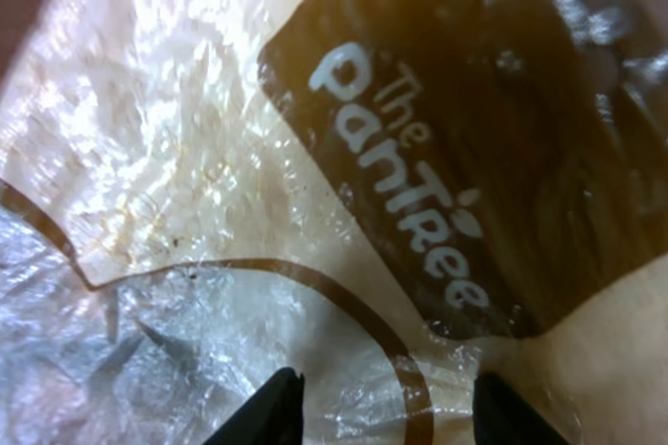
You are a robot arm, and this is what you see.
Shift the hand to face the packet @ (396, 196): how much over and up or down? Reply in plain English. For a straight-on approach to the packet @ (396, 196), shift the end effector 0.001 m left and 0.042 m up.
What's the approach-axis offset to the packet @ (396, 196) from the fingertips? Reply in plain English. The forward distance from the fingertips along the approach axis to the packet @ (396, 196) is 0.011 m.
